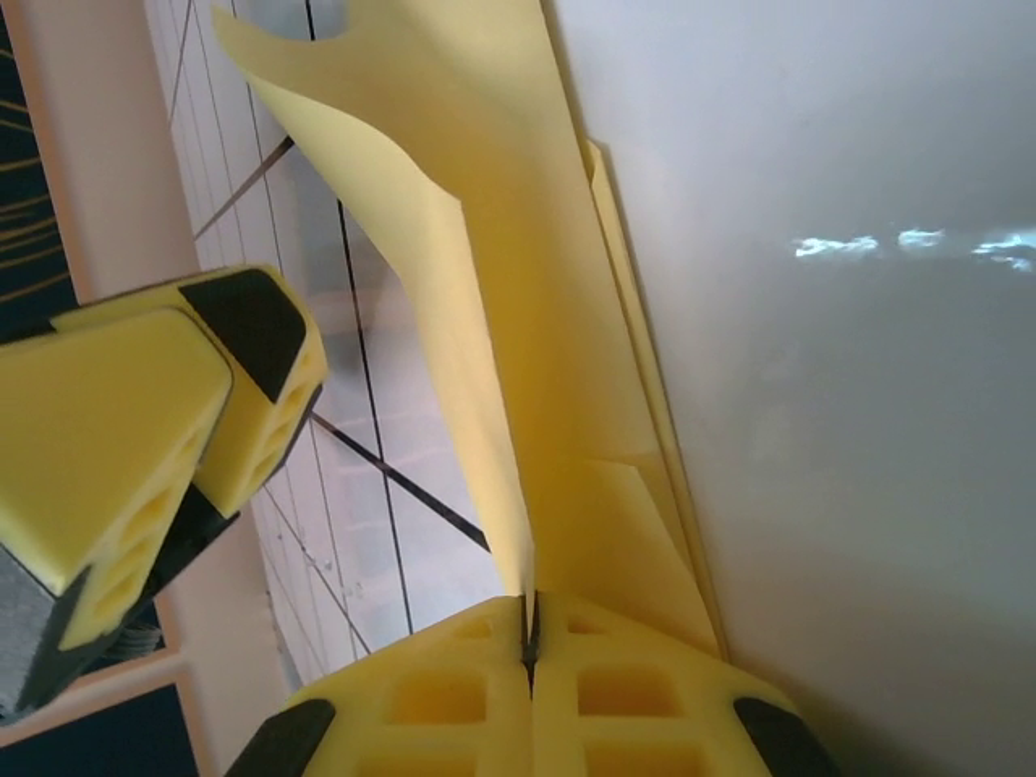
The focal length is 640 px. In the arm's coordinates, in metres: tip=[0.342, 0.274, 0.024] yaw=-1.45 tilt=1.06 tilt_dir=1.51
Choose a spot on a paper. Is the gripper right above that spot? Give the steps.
Paper: at (470, 259)
Going straight down, the gripper lands at: (599, 605)
Error right in the image ~ -0.015 m
Error up in the image ~ 0.052 m
Image right, in the arm's axes = (cos(yaw), sin(yaw)) = (cos(-1.45), sin(-1.45)) = (0.121, -0.993)
Image up, in the arm's axes = (-sin(yaw), cos(yaw)) = (0.993, 0.121)
Move = error right * image right + error up * image up = -0.015 * (0.121, -0.993) + 0.052 * (0.993, 0.121) = (0.050, 0.021) m
New position = tip + move = (0.342, 0.274) + (0.050, 0.021) = (0.392, 0.295) m
Length of the move = sqrt(0.050**2 + 0.021**2) = 0.054 m
Lined up (within 0.02 m)? 0.054 >= 0.02, so no
